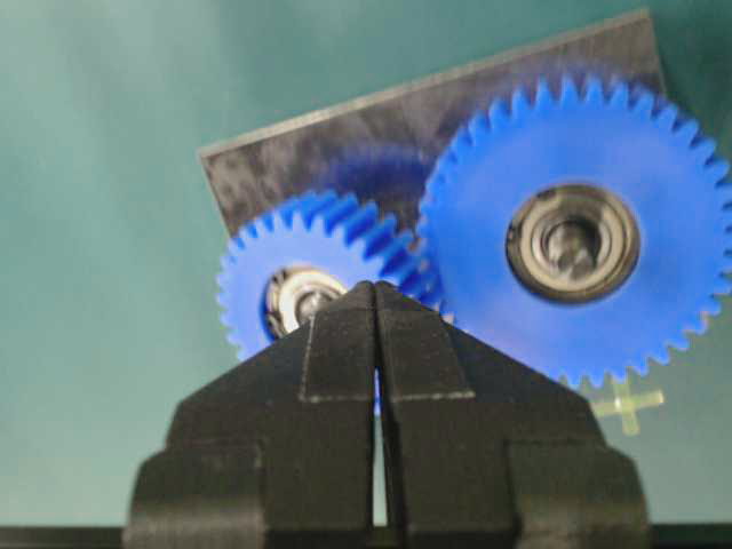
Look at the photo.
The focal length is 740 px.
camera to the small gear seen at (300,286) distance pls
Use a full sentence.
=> The small gear seen at (300,286) appears at a camera distance of 19.9 cm.
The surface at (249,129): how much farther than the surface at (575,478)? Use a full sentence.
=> Subtracting the depth of the surface at (575,478) from that of the surface at (249,129) gives 18.5 cm.
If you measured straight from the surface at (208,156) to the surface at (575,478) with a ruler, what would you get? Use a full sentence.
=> The surface at (208,156) and the surface at (575,478) are 19.7 cm apart.
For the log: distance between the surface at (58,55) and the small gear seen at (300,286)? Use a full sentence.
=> Going straight from the surface at (58,55) to the small gear seen at (300,286) covers 14.2 cm.
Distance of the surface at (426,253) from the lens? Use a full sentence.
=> The camera's distance to the surface at (426,253) comes out to 20.1 cm.
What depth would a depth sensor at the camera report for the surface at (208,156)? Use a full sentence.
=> The distance from the camera to the surface at (208,156) is 25.0 cm.
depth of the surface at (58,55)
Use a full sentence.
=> The surface at (58,55) has a depth from the camera of 26.7 cm.
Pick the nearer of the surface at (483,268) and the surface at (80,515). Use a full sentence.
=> Comparing the surface at (483,268) and the surface at (80,515), the smaller distance from the camera belongs to the surface at (483,268).
